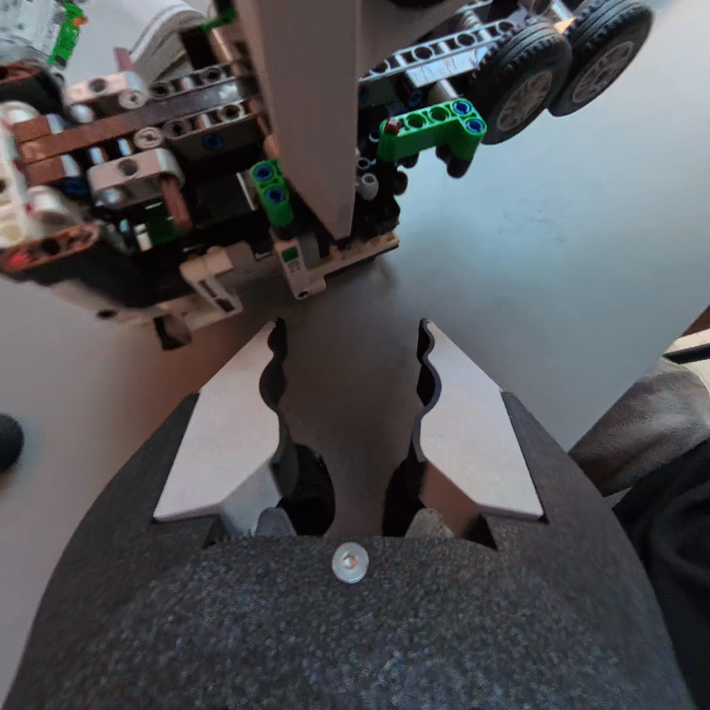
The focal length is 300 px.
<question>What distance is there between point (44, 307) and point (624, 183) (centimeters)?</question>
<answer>Around 35.4 centimeters.</answer>
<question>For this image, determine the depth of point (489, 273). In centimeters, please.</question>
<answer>Around 17.4 centimeters.</answer>
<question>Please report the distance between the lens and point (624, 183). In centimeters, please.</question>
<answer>Around 19.1 centimeters.</answer>
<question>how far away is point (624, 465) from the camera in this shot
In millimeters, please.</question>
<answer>Around 253 millimeters.</answer>
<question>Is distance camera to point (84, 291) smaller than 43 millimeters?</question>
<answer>No.</answer>
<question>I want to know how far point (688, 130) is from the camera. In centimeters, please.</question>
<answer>Around 20.3 centimeters.</answer>
